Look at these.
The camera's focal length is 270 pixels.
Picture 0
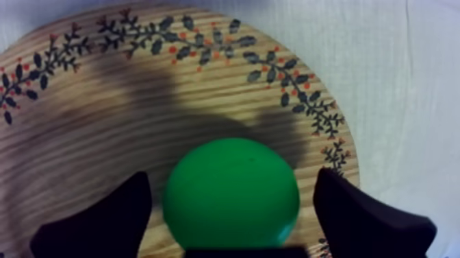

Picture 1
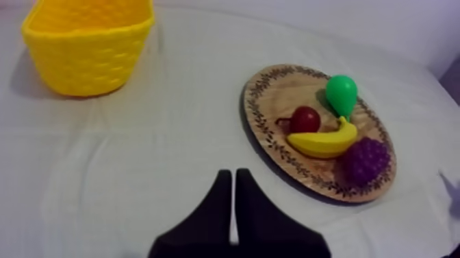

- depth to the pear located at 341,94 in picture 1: 18.8 in.
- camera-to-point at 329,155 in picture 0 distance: 7.3 in.
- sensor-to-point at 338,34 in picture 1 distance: 32.0 in.
